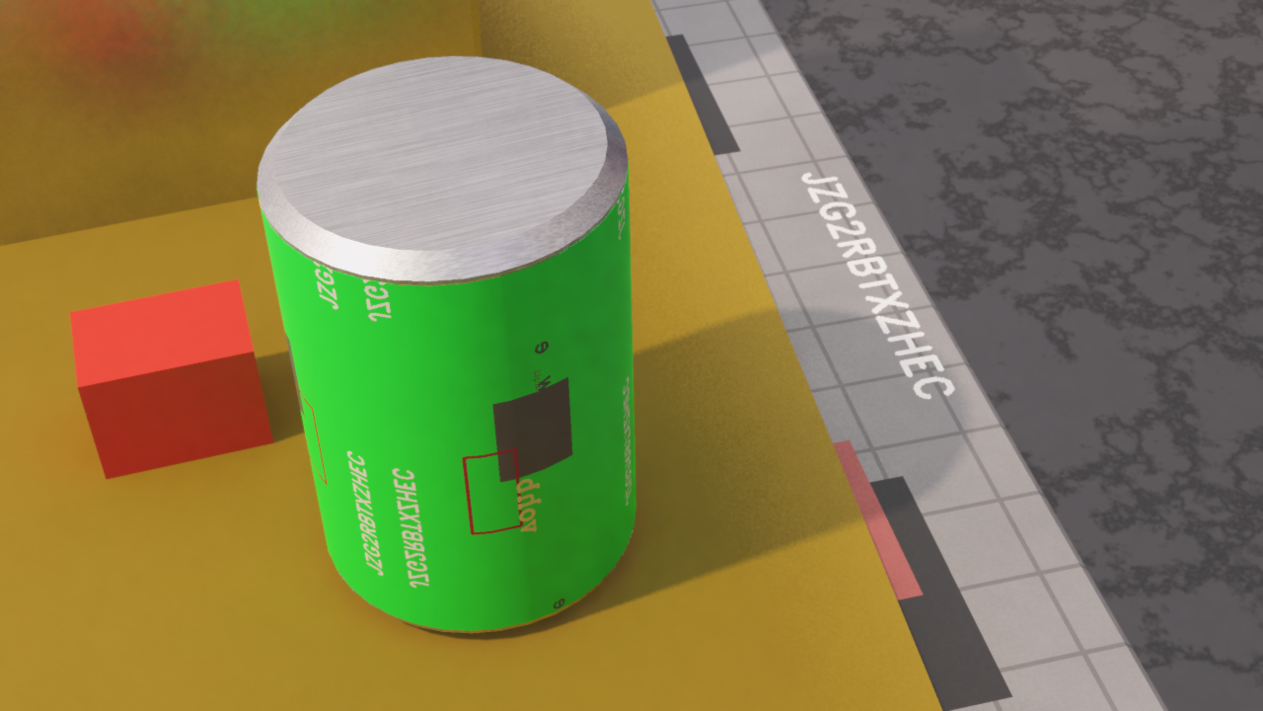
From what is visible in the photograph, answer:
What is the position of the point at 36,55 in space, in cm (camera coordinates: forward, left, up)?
(47.3, 15.9, 8.0)

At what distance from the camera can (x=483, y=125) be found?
0.356m

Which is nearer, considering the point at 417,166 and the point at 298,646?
the point at 417,166

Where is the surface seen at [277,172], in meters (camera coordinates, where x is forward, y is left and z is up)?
(0.346, 0.069, 0.036)

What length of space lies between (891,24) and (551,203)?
1.468 m

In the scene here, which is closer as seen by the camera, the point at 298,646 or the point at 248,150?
the point at 298,646

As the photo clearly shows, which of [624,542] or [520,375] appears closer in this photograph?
[520,375]

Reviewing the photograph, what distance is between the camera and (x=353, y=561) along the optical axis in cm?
39.4

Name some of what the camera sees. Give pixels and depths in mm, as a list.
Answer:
- can [460, 335]: 336 mm

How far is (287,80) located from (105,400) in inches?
4.81

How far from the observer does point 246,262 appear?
501 mm

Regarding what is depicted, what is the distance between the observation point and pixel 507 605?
390mm

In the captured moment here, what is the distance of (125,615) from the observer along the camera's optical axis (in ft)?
1.330

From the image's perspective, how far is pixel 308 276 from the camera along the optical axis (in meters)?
0.337

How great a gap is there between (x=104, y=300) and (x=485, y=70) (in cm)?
17.1

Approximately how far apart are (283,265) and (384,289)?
0.088 ft

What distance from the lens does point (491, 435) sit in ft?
1.164

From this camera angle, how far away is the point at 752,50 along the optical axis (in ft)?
1.901
